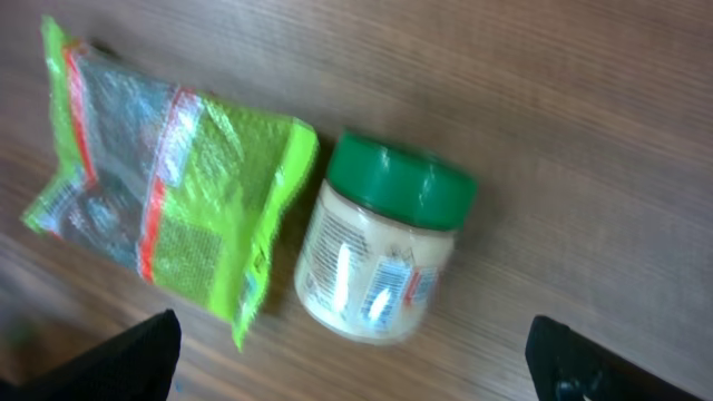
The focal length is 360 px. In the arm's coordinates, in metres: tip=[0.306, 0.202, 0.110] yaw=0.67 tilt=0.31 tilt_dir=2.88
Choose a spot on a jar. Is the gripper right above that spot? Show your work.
Jar: at (397, 196)
Where the gripper would land: (378, 262)
Gap right in the picture ≈ 0.007 m
Gap up in the picture ≈ 0.026 m
Picture right, in the arm's axes = (cos(yaw), sin(yaw)) = (cos(0.67), sin(0.67)) = (0.784, 0.621)
Picture up, in the arm's axes = (-sin(yaw), cos(yaw)) = (-0.621, 0.784)
Move = gap right · picture right + gap up · picture up = 0.007 · (0.784, 0.621) + 0.026 · (-0.621, 0.784) = (-0.011, 0.025) m
Goal = tip + move = (0.306, 0.202) + (-0.011, 0.025) = (0.295, 0.227) m
Length of the move = √((-0.011)² + 0.025²) = 0.027 m
Lined up (within 0.02 m)? 0.027 ≥ 0.02, so no
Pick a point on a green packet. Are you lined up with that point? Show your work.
Green packet: at (169, 193)
Where the gripper would land: (378, 262)
Gap right in the picture ≈ -0.124 m
Gap up in the picture ≈ 0.017 m
Picture right, in the arm's axes = (cos(yaw), sin(yaw)) = (cos(0.67), sin(0.67)) = (0.784, 0.621)
Picture up, in the arm's axes = (-sin(yaw), cos(yaw)) = (-0.621, 0.784)
Move = gap right · picture right + gap up · picture up = -0.124 · (0.784, 0.621) + 0.017 · (-0.621, 0.784) = (-0.108, -0.064) m
Goal = tip + move = (0.306, 0.202) + (-0.108, -0.064) = (0.198, 0.138) m
Length of the move = √((-0.108)² + (-0.064)²) = 0.126 m
Lined up (within 0.02 m)? 0.126 ≥ 0.02, so no
